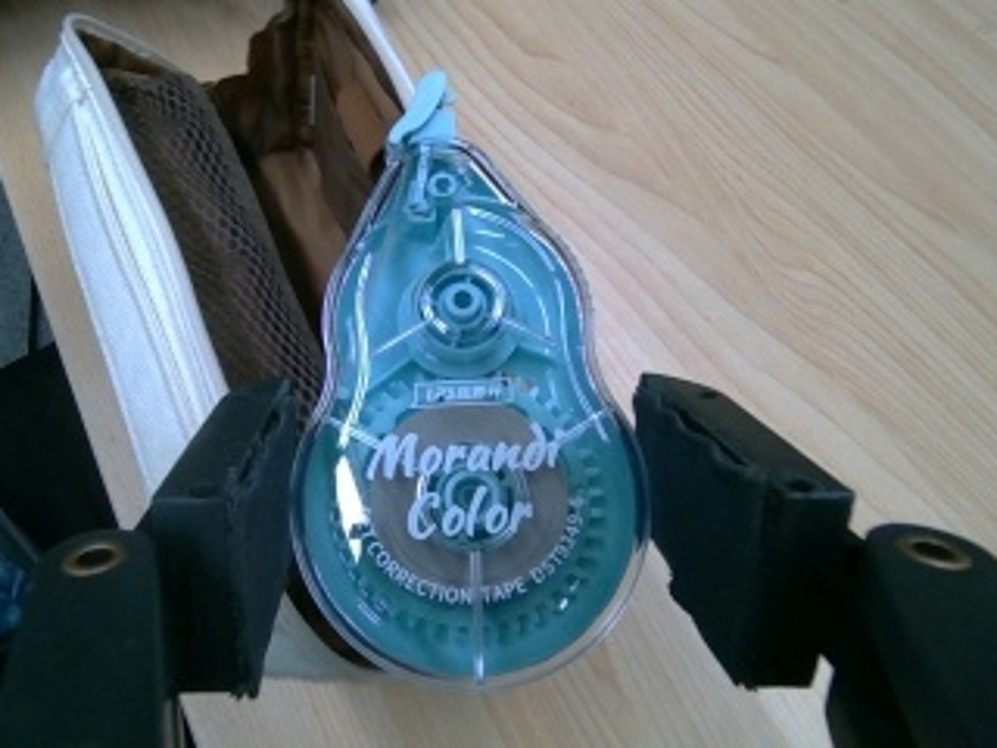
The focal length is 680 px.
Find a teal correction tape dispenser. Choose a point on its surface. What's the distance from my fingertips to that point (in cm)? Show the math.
Where the fingertips would meet: pixel (460, 413), depth ≈ 11.2 cm
Teal correction tape dispenser: pixel (468, 506), depth ≈ 8.4 cm
Forward = object depth - fingertip depth = 8.4 - 11.2 = -2.8 cm
Right of the fingertips ≈ -0.1 cm
Down from the fingertips ≈ 1.0 cm
Straight-line distance = sqrt(forward^2 + right^2 + down^2) = sqrt((-2.8)^2 + (-0.1)^2 + 1.0^2) = 3.0 cm
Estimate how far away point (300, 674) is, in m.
0.14
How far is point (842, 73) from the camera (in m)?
0.33
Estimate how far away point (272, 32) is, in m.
0.24
